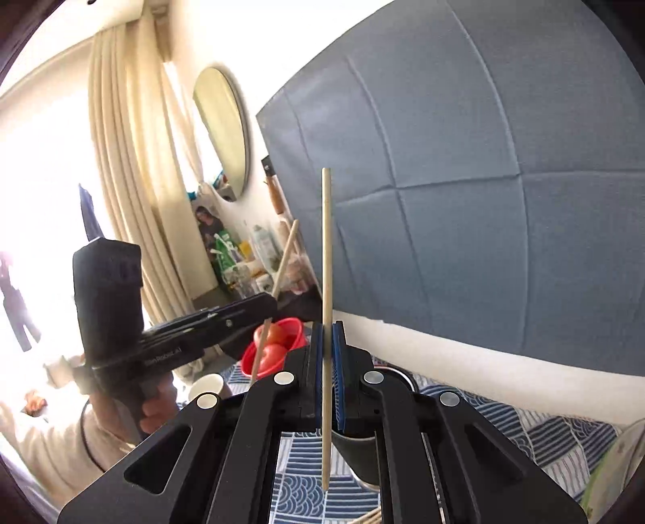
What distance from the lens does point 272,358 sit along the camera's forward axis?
1.567 feet

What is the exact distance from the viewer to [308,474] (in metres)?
0.284

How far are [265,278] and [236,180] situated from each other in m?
0.377

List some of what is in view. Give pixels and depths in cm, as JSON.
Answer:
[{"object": "dark cup", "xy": [359, 456], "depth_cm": 19.5}, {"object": "white cup", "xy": [208, 385], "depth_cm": 47.6}]

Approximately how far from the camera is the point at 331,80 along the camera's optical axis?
36.5 centimetres

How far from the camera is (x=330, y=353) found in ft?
0.373

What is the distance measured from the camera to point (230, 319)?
16.3 centimetres

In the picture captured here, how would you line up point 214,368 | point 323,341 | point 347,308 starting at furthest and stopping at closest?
point 214,368 > point 347,308 > point 323,341

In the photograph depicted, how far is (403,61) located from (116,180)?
1.154 meters

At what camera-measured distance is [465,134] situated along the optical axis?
0.255m

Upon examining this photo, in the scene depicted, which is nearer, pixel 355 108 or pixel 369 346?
pixel 355 108

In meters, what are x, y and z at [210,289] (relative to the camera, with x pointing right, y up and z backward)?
(-0.577, -0.111, -1.203)

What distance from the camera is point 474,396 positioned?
306 millimetres

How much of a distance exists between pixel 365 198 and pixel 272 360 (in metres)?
0.368

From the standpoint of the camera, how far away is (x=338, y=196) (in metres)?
0.511

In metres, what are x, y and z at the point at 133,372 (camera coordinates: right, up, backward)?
(-0.112, -0.062, -0.107)

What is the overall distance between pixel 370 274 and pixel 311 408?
499mm

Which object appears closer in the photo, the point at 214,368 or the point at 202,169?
the point at 214,368
